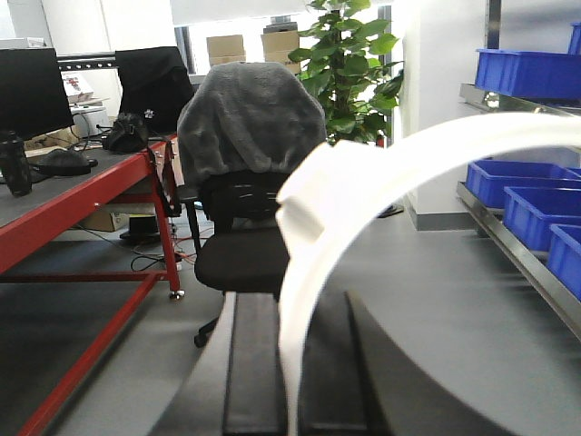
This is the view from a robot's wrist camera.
Q1. Could you estimate how far the point at (335, 310) is from the camera?
Options: 9.3 cm | 4.6 cm | 6.5 cm
A1. 9.3 cm

Q2. What is the distance between the camera and the white curved PVC pipe at (363, 182)?
Options: 9.0 cm | 13.4 cm | 19.9 cm
A2. 9.0 cm

Q3. distance from camera to the point at (161, 104)?
Options: 105.6 cm | 228.4 cm | 494.0 cm
A3. 228.4 cm

Q4. how far apart the white curved PVC pipe at (363, 182) and the point at (499, 61)
Options: 197.4 cm | 853.2 cm | 410.4 cm
A4. 197.4 cm

